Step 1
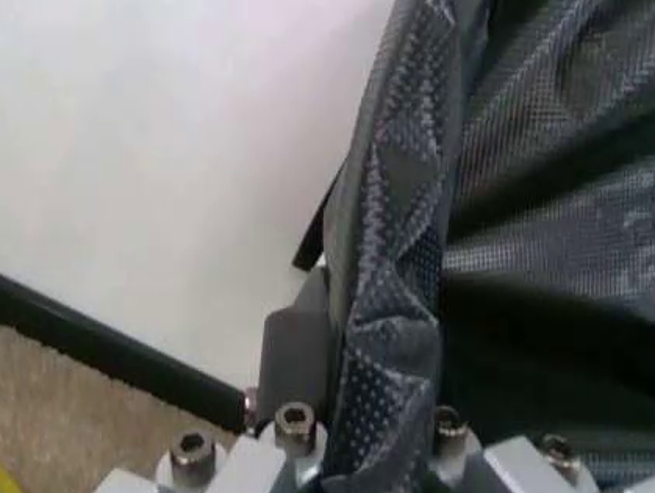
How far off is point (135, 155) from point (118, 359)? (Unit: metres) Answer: Roughly 0.194 m in a straight line.
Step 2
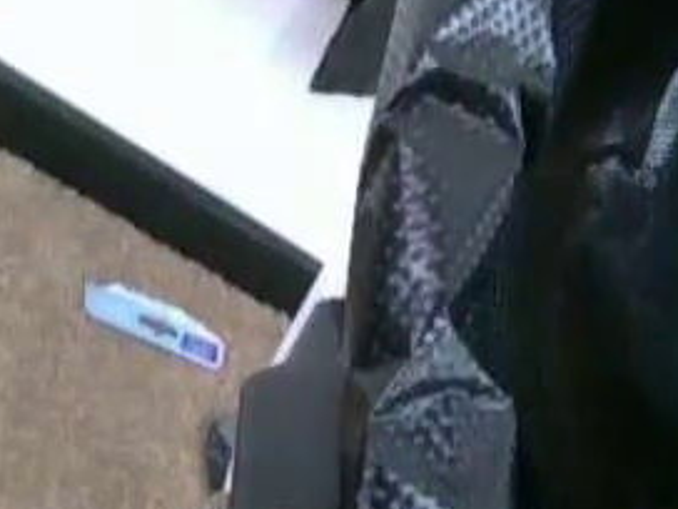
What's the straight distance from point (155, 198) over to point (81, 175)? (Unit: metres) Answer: 0.051 m
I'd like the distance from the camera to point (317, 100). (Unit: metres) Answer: I'd estimate 0.515 m.
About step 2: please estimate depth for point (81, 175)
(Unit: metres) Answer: 0.537 m.
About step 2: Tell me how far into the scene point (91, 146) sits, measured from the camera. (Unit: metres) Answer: It's roughly 0.523 m from the lens.
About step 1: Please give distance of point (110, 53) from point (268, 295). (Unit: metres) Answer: Somewhere around 0.219 m.
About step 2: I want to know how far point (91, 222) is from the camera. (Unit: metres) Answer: 0.546 m or so.
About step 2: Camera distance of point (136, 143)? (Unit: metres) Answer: Somewhere near 0.533 m.
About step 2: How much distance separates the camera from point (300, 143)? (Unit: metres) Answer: 0.538 m, roughly.
